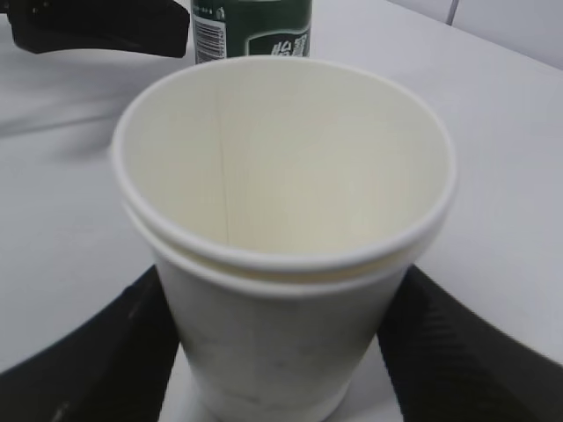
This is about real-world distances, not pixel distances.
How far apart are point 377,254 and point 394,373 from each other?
5.0cm

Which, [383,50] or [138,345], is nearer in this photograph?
[138,345]

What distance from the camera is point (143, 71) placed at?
0.353m

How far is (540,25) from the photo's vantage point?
393 mm

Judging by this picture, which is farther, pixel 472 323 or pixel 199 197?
pixel 199 197

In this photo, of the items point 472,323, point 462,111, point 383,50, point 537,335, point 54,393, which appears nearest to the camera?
point 54,393

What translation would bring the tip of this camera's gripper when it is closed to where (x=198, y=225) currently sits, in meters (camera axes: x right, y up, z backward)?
(-0.023, 0.017, -0.003)

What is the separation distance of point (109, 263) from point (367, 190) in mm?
119

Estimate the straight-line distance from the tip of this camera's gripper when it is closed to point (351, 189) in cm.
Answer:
3.4

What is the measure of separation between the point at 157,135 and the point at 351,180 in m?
0.054

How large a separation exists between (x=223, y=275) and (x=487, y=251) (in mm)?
157

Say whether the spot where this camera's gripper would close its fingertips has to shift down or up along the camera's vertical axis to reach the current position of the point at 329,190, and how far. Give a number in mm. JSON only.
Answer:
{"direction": "up", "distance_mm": 27}

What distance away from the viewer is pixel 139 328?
8.9 cm

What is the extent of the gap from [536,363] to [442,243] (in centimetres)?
12.9

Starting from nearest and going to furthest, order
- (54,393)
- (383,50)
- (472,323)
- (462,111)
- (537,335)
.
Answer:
1. (54,393)
2. (472,323)
3. (537,335)
4. (462,111)
5. (383,50)

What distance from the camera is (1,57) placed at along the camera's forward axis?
14.74 inches

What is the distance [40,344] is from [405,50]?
0.373m

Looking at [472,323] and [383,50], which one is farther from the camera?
[383,50]

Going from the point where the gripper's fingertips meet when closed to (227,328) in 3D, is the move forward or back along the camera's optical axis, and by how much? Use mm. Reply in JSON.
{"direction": "back", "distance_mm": 38}

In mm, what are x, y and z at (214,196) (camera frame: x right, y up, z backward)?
(-20, 0, -127)

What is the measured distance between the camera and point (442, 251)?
7.54 inches

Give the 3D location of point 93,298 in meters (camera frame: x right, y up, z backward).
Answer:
(-0.073, -0.040, -0.167)

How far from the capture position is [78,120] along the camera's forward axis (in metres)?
0.284

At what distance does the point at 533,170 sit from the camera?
24.6 centimetres

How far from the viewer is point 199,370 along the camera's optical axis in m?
0.114

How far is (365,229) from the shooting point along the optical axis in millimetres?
121

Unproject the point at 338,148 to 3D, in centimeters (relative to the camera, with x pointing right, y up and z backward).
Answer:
(1.5, 1.3, -12.1)
